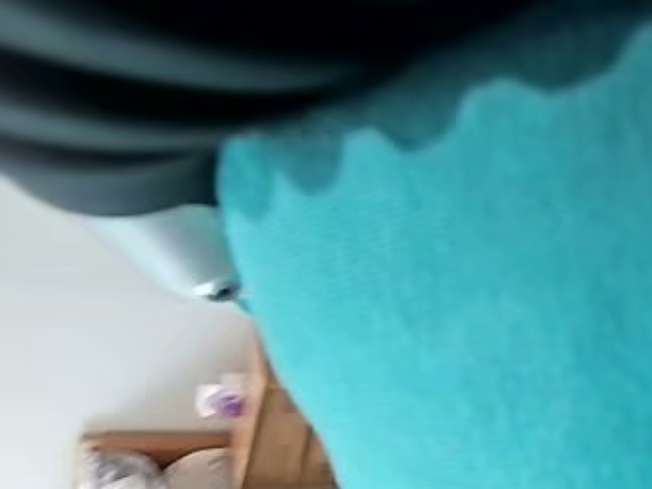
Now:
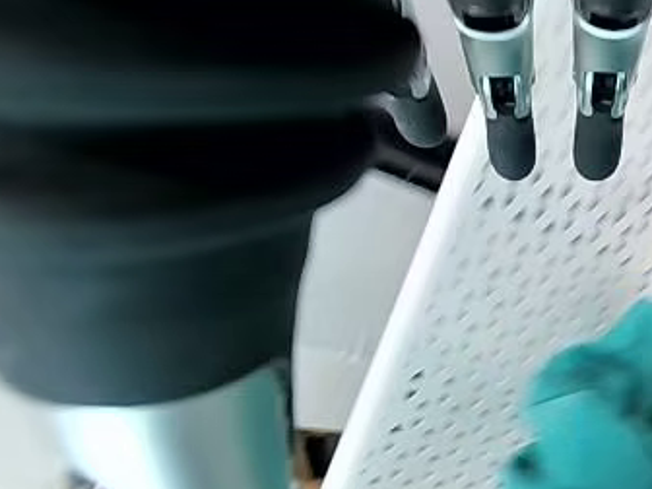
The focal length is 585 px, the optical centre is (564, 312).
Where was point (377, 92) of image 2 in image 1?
on the gripper
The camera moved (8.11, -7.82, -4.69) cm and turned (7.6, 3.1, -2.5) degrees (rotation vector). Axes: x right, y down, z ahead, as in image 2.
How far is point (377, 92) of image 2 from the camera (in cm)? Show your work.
Same point in image 1: it moves with the camera, so can't triangulate
Estimated depth ≈ 6.4 cm
